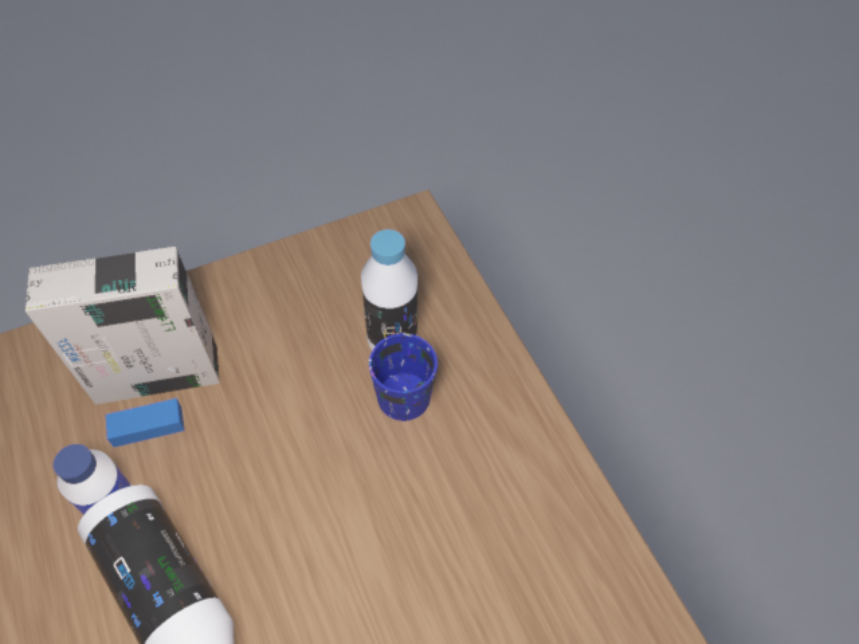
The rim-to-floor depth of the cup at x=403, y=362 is 6.5 centimetres.
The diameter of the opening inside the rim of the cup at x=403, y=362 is 5.9 centimetres.
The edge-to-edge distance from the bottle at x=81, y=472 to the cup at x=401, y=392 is 23.4 centimetres.
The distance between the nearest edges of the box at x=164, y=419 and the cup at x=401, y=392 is 18.6 centimetres.
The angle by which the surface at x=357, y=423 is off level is 0°.
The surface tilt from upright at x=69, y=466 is 90°.
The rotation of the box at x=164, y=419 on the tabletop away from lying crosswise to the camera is 16°.
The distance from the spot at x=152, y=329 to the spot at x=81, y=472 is 13.3 centimetres.
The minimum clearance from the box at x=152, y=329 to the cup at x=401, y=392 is 15.4 centimetres.
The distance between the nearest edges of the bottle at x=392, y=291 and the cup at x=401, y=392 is 1.3 centimetres.
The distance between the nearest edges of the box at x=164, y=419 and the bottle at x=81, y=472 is 3.2 centimetres.
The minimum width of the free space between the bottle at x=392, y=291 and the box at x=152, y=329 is 15.3 centimetres.
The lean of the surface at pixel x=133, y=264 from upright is 90°.
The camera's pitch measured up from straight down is 33°.
